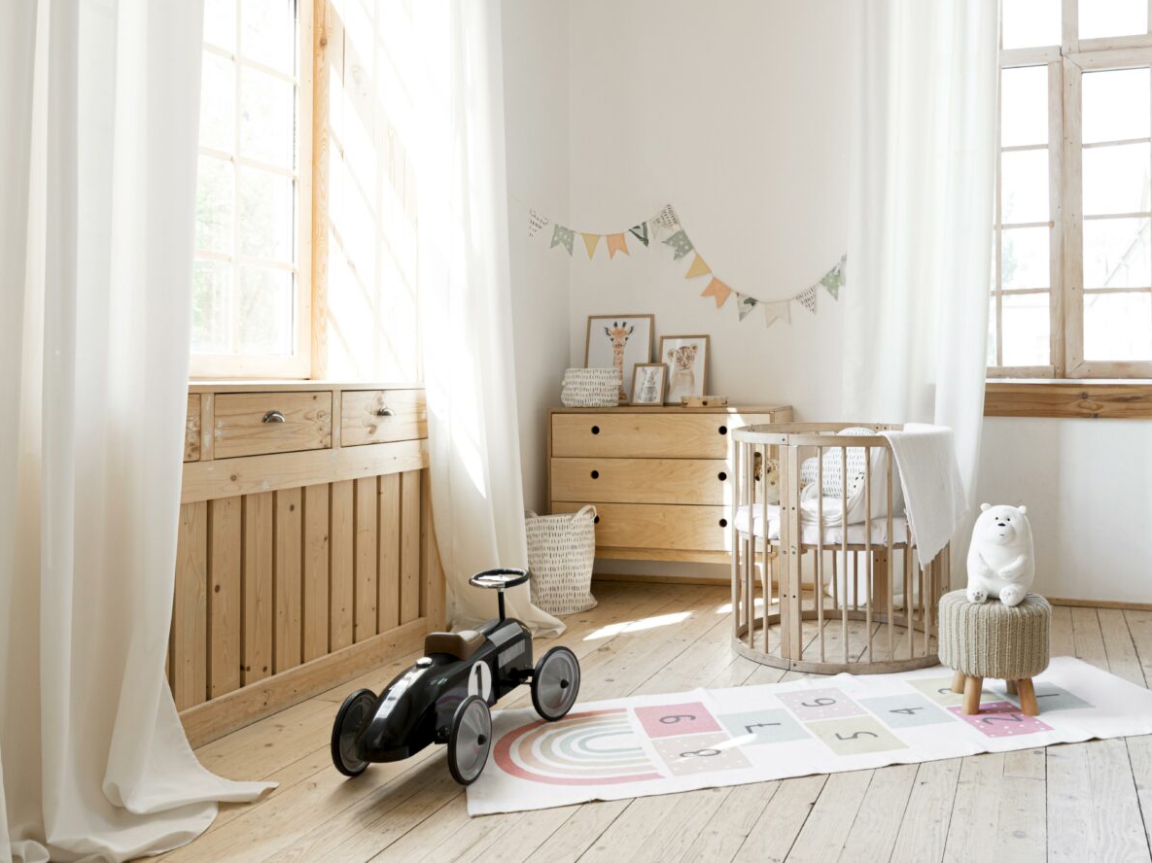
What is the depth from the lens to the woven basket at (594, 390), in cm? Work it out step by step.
Opposite edges: (561, 387), (621, 387)
Physical span across the line of sight ≈ 22.5 cm
Span in pixels = 621 − 561 = 60 px
Focal length ≈ 1040 px
Distance from the camera = focal length × physical span ÷ span in pixels = 1040 × 22.5 ÷ 60 = 390.0 cm
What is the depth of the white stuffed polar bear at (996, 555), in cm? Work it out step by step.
Opposite edges: (1006, 505), (1006, 606)
Physical span across the line of sight ≈ 23.1 cm
Span in pixels = 606 − 505 = 101 px
Distance from the camera = focal length × physical span ÷ span in pixels = 1040 × 23.1 ÷ 101 = 237.9 cm
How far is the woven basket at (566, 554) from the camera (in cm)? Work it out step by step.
Opposite edges: (561, 513), (561, 617)
Physical span across the line of sight ≈ 35.6 cm
Span in pixels = 617 − 513 = 104 px
Distance from the camera = focal length × physical span ÷ span in pixels = 1040 × 35.6 ÷ 104 = 356.0 cm
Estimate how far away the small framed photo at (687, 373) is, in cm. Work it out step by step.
Opposite edges: (682, 335), (682, 402)
Physical span across the line of sight ≈ 25.9 cm
Span in pixels = 402 − 335 = 67 px
Distance from the camera = focal length × physical span ÷ span in pixels = 1040 × 25.9 ÷ 67 = 402.0 cm
